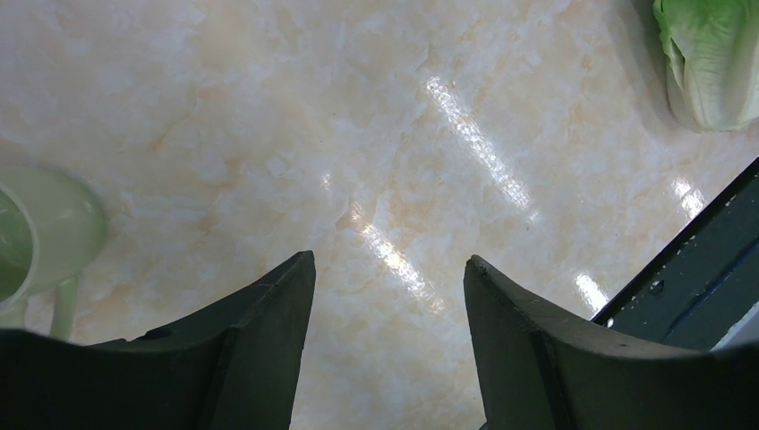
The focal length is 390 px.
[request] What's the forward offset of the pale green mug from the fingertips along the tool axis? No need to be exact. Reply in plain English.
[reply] It's 0.07m.
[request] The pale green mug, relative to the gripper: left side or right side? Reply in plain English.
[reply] Left.
